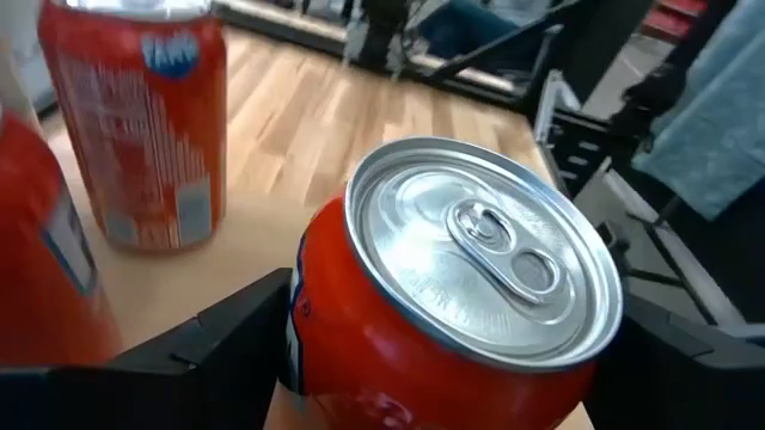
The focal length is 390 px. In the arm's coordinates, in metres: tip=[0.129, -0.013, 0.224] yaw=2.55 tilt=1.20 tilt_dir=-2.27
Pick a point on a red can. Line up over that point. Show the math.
Red can: at (56, 321)
Where the gripper would land: (420, 285)
Error right in the picture ≈ -0.093 m
Error up in the picture ≈ -0.013 m
Picture right, in the arm's axes = (cos(yaw), sin(yaw)) = (cos(2.55), sin(2.55)) = (-0.830, 0.558)
Picture up, in the arm's axes = (-sin(yaw), cos(yaw)) = (-0.558, -0.830)
Move = error right · picture right + error up · picture up = -0.093 · (-0.830, 0.558) + (-0.013) · (-0.558, -0.830) = (0.084, -0.041) m
Target = tip + move = (0.129, -0.013) + (0.084, -0.041) = (0.213, -0.054) m
Length of the move = √(0.084² + (-0.041)²) = 0.093 m
Lined up already (within 0.02 m)? 0.093 ≥ 0.02, so no
